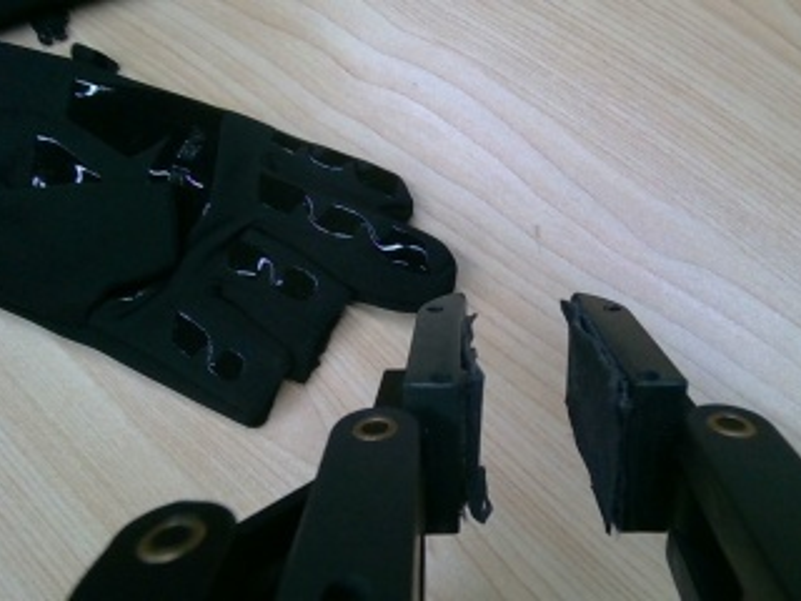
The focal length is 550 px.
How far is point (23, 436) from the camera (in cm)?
18.2
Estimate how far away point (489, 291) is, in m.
0.19
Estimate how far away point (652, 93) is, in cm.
20.3
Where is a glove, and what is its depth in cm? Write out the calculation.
Pixel: (178, 234)
Edges: (128, 360), (222, 110)
Apparent span = sqrt((222 - 128)^2 + (360 - 110)^2) = 267 px
Real span ≈ 9.6 cm
Depth = focal length * real span / apparent span = 550 * 9.6 / 267 = 19.8 cm
